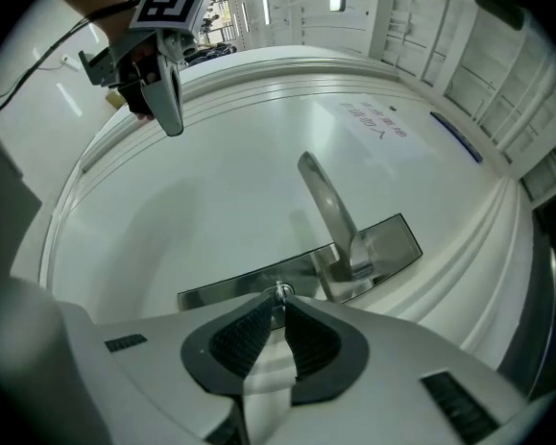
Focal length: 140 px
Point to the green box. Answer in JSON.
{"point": null}
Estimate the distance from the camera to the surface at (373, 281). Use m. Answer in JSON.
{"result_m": 0.146}
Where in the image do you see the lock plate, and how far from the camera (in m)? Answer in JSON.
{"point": [264, 276], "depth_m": 0.162}
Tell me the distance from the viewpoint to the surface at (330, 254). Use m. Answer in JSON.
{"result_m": 0.165}
